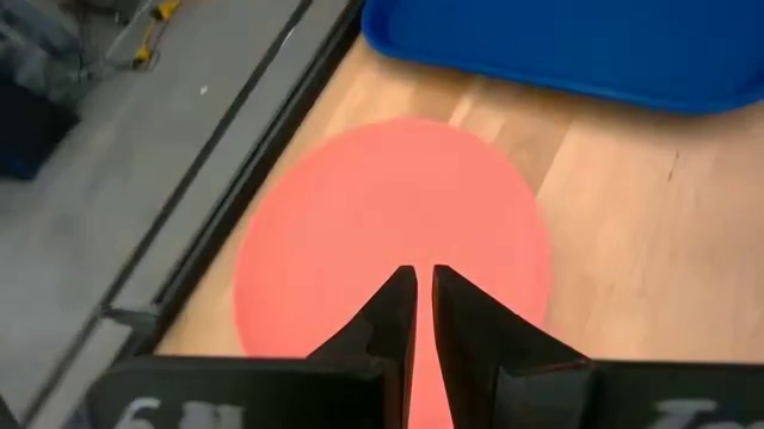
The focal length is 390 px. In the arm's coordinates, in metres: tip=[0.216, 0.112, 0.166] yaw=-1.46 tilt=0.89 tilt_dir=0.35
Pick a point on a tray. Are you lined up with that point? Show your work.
Tray: at (657, 54)
Going straight down, the gripper lands at: (478, 372)
Gap right in the picture ≈ 0.173 m
Gap up in the picture ≈ 0.230 m
Picture right, in the arm's axes = (cos(yaw), sin(yaw)) = (cos(-1.46), sin(-1.46)) = (0.111, -0.994)
Picture up, in the arm's axes = (-sin(yaw), cos(yaw)) = (0.994, 0.111)
Move = gap right · picture right + gap up · picture up = 0.173 · (0.111, -0.994) + 0.230 · (0.994, 0.111) = (0.248, -0.146) m
New position = tip + move = (0.216, 0.112) + (0.248, -0.146) = (0.464, -0.034) m
Length of the move = √(0.248² + (-0.146)²) = 0.288 m
Lined up (within 0.02 m)? 0.288 ≥ 0.02, so no
